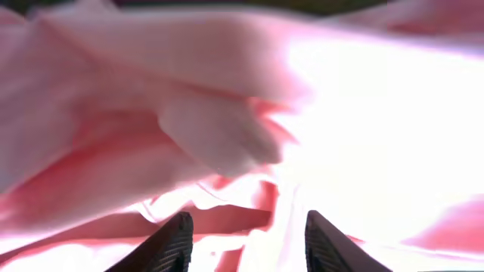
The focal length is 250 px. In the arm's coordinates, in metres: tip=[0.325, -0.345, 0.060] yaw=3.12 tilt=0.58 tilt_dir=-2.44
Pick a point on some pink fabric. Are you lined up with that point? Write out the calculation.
Pink fabric: at (115, 75)
Spot straight below the gripper: (206, 191)
Error right in the picture ≈ -0.043 m
Error up in the picture ≈ 0.060 m
Picture right, in the arm's axes = (cos(yaw), sin(yaw)) = (cos(3.12), sin(3.12)) = (-1.000, 0.022)
Picture up, in the arm's axes = (-sin(yaw), cos(yaw)) = (-0.022, -1.000)
Move = error right * picture right + error up * picture up = -0.043 * (-1.000, 0.022) + 0.060 * (-0.022, -1.000) = (0.042, -0.061) m
Target = tip + move = (0.325, -0.345) + (0.042, -0.061) = (0.367, -0.406) m
Distance to move = sqrt(0.042^2 + (-0.061)^2) = 0.074 m
Lined up (within 0.02 m)? 0.074 >= 0.02, so no
